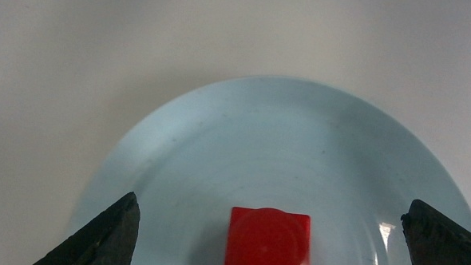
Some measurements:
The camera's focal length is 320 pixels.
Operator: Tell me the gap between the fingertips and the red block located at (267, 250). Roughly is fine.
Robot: around 3 centimetres
